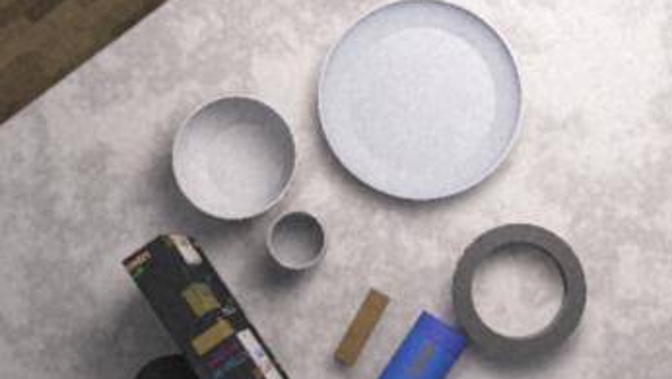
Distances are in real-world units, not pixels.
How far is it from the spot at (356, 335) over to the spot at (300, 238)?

9 centimetres

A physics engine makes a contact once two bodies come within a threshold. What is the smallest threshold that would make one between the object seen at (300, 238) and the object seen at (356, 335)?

5 centimetres

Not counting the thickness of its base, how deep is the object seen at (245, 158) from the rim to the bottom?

4 centimetres

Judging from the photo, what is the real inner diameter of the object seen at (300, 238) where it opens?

4 centimetres

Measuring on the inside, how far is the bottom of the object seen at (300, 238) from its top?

3 centimetres

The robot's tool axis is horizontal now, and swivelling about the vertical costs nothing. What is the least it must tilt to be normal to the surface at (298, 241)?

90°

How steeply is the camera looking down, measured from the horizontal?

83°

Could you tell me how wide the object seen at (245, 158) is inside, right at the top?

9 centimetres

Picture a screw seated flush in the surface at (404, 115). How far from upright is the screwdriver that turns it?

0°

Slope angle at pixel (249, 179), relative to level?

0°

